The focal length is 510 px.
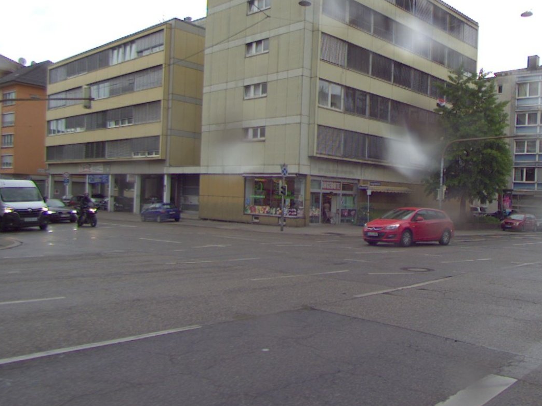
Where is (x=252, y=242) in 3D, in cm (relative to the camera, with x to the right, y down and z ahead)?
(-58, 126, 1714)

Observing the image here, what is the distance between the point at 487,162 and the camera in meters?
36.9

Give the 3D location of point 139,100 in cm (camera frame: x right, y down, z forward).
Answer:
(-1179, -900, 4823)

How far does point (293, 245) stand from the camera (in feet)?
53.8

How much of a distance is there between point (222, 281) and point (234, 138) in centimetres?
3019

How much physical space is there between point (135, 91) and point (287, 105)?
19.9m

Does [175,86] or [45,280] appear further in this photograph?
[175,86]

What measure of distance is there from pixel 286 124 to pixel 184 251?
71.2 feet

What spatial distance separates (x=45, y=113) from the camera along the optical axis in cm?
6466

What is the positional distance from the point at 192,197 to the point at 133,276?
118 feet

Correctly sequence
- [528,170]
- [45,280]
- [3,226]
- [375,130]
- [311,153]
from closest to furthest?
[3,226]
[45,280]
[311,153]
[375,130]
[528,170]

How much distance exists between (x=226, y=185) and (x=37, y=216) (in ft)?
49.3

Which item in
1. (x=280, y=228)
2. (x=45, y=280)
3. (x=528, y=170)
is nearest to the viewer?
(x=45, y=280)

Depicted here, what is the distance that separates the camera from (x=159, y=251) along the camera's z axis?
13.6m

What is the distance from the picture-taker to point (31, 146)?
245 feet

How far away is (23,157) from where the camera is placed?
74.0 meters

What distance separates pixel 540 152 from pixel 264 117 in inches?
1197

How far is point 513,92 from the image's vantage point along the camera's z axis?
50.6m

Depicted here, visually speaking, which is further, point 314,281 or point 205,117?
point 205,117

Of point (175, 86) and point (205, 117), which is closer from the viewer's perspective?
point (205, 117)

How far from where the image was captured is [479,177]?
36.8 meters

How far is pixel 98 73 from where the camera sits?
178 feet

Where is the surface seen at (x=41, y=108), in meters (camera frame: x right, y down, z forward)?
(-31.56, -12.71, 75.26)
